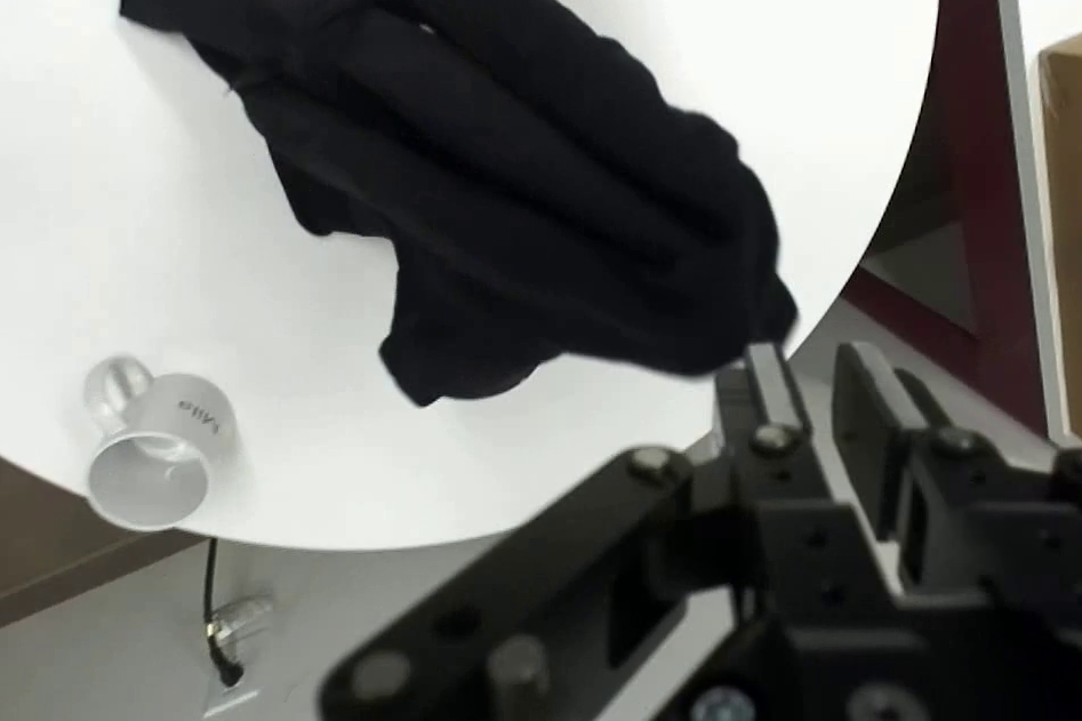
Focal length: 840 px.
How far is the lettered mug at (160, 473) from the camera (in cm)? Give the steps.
Physical size ≈ 11.4 cm
Edge pixels: (160, 376), (160, 529)
Size in pixels = 529 - 376 = 153 px
Distance from the camera = focal length * physical size / size in pixels = 840 * 11.4 / 153 = 62.6 cm
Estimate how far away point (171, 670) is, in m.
1.061
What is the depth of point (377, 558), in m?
1.124
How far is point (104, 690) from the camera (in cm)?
106.4
